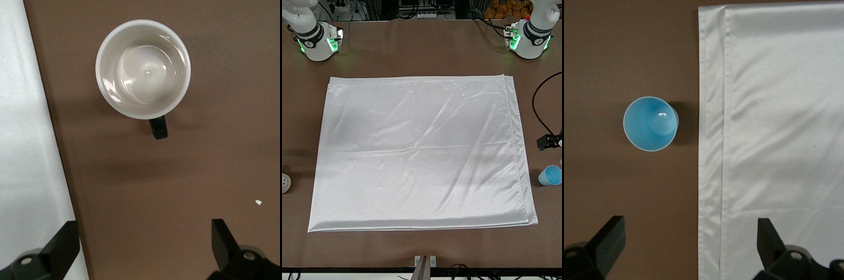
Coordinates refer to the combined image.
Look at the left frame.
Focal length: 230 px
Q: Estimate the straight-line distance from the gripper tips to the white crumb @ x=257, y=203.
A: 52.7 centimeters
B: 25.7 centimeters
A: B
